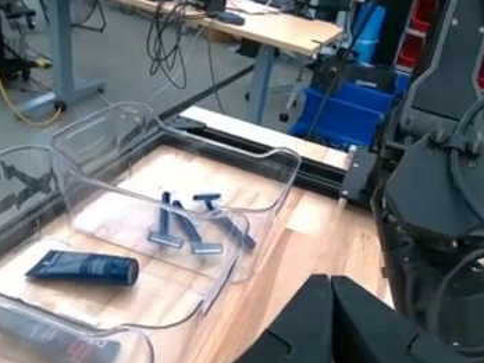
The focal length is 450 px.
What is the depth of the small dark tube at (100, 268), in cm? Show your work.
Physical size ≈ 10.3 cm
Opposite edges: (37, 263), (138, 272)
Size in pixels = sqrt((138 - 37)^2 + (272 - 263)^2) = 101 px
Distance from the camera = focal length * physical size / size in pixels = 450 * 10.3 / 101 = 45.9 cm
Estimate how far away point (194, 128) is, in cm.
77.7
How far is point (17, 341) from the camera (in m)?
0.373
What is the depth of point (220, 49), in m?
3.930
